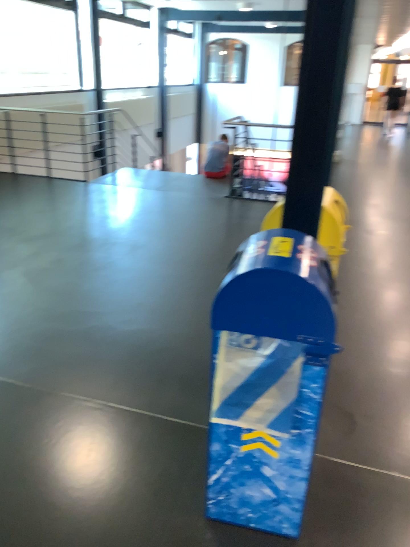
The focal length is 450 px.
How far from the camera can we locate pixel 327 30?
61.6 inches

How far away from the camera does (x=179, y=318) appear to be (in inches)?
124

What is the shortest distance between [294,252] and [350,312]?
2.09 metres

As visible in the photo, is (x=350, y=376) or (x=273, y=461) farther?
(x=350, y=376)

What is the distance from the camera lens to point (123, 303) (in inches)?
131

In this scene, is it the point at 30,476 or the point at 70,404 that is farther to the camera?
the point at 70,404

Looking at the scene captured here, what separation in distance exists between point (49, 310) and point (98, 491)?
163cm

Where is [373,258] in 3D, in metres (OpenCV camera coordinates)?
(1.62, -0.09, 4.30)

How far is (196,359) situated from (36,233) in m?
2.74

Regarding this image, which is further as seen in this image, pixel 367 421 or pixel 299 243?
pixel 367 421

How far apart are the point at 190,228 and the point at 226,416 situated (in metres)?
3.48

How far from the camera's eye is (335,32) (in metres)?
1.56

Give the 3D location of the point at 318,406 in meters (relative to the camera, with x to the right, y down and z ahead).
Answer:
(0.36, 0.44, 1.44)

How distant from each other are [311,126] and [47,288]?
2.52 meters

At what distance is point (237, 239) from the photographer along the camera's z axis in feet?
14.5

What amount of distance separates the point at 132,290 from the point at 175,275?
16.7 inches

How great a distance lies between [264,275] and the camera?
1.31 metres

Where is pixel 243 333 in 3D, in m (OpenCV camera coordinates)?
(0.12, 0.20, 1.38)

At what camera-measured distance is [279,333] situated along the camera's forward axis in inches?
53.4

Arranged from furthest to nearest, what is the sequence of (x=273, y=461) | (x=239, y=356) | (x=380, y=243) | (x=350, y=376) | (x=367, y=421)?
(x=380, y=243) > (x=350, y=376) > (x=367, y=421) > (x=273, y=461) > (x=239, y=356)

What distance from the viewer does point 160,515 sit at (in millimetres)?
1743

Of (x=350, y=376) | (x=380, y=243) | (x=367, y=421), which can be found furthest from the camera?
(x=380, y=243)

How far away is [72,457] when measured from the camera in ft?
6.52
